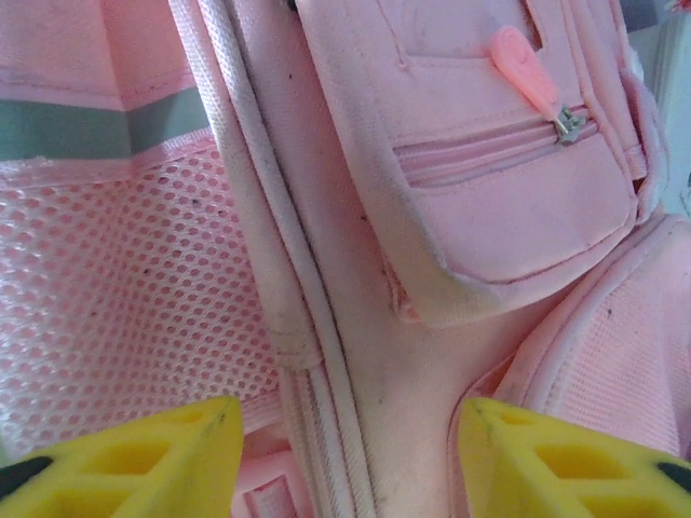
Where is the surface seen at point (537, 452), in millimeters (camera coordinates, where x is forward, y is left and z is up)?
(68, -31, -31)

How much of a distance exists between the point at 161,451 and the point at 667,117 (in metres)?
0.434

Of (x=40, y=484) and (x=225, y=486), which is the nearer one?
(x=40, y=484)

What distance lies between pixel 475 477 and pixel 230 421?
0.050 metres

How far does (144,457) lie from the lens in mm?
71

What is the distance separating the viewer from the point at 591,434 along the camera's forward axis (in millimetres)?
71

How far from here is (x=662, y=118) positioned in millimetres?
342

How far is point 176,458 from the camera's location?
0.065 m

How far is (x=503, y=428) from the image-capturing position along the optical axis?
74mm

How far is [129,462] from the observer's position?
7.1cm

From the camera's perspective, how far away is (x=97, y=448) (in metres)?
0.068

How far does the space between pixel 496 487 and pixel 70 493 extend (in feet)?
0.213

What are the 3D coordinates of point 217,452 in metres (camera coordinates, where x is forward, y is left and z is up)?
(0.078, 0.024, -0.036)

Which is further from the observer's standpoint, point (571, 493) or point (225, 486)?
point (225, 486)

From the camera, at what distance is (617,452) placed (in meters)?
0.066

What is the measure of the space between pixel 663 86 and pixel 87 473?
448 millimetres

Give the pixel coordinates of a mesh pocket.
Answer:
[119, 281]
